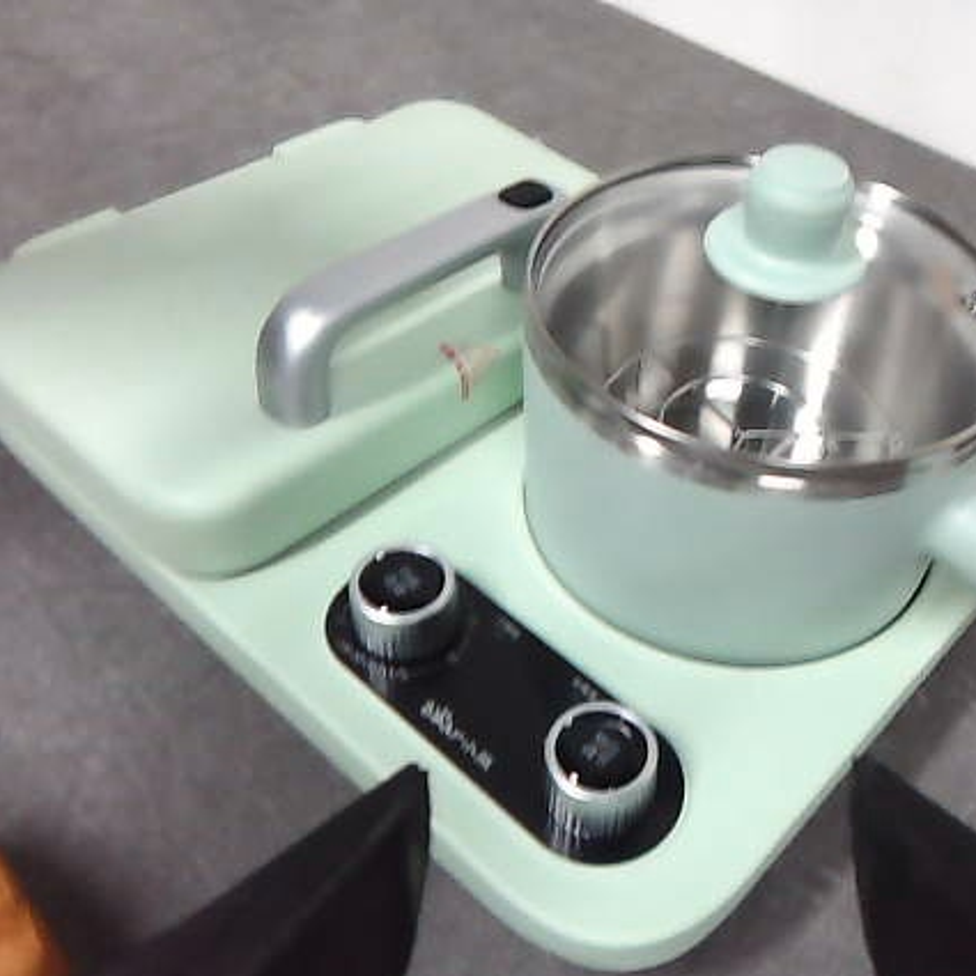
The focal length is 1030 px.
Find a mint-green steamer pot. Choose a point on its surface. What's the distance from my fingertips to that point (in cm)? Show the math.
Where the fingertips would meet: pixel (646, 796), depth ≈ 12.3 cm
Mint-green steamer pot: pixel (775, 361), depth ≈ 38.3 cm
Ahead = object depth − fingertip depth = 38.3 − 12.3 = 26.0 cm
Right of the fingertips ≈ 5.0 cm
Down from the fingertips ≈ -9.9 cm
Total distance = √(ahead² + right² + down²) = √(26.0² + 5.0² + (-9.9)²) = 28.3 cm
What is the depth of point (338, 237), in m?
0.42
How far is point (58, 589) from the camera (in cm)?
40.4
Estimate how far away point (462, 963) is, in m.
0.33
